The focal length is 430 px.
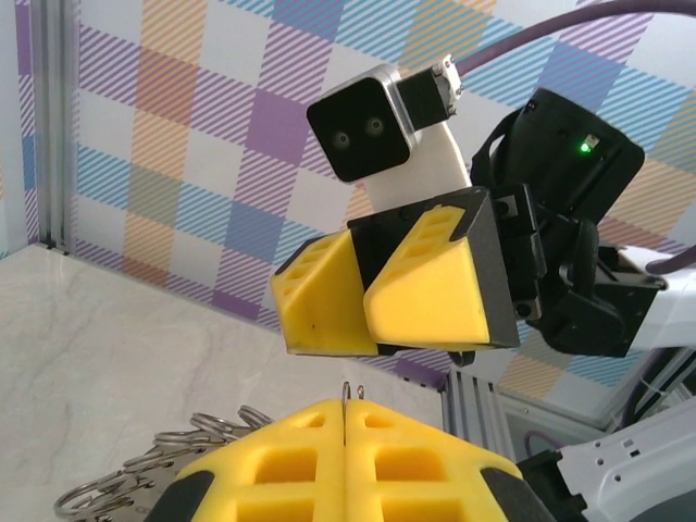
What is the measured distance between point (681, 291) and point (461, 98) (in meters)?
0.387

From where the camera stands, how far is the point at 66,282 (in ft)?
2.093

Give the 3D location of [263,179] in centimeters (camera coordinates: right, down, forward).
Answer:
(-12.0, -12.7, 65.9)

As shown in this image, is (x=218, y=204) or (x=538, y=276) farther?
(x=218, y=204)

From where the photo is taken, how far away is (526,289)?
186mm

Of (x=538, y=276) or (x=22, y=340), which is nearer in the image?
(x=538, y=276)

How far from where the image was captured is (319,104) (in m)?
0.193

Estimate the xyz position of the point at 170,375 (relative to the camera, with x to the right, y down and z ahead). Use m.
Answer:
(-0.223, 0.147, 0.553)

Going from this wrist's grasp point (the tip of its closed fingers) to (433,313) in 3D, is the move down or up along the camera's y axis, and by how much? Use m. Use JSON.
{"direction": "up", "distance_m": 0.020}

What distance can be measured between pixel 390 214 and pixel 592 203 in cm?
12.8

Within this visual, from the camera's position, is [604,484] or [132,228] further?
[132,228]

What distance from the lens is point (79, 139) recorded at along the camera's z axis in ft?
2.213

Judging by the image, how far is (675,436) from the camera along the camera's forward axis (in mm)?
365

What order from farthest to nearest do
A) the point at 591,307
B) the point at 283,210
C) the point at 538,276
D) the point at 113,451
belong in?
the point at 283,210 > the point at 113,451 > the point at 591,307 > the point at 538,276

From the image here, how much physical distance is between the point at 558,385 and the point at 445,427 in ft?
0.799

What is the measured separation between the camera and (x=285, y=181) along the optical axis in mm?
654

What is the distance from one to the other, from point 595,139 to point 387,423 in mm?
209

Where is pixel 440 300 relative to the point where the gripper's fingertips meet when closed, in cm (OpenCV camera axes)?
(2.9, -2.4, 3.4)

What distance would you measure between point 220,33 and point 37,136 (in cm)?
33.0

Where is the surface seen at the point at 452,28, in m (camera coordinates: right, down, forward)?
(0.139, -0.293, 0.530)

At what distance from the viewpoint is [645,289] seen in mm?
256

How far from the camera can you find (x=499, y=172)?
0.807ft

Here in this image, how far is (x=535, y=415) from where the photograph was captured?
71.1cm

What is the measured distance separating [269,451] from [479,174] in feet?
0.742

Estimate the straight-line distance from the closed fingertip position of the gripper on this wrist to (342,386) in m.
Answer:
0.560

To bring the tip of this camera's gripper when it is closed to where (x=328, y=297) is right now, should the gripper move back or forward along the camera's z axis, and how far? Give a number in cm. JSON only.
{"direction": "forward", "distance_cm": 7.7}

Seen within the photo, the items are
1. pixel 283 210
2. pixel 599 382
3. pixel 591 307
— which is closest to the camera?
pixel 591 307
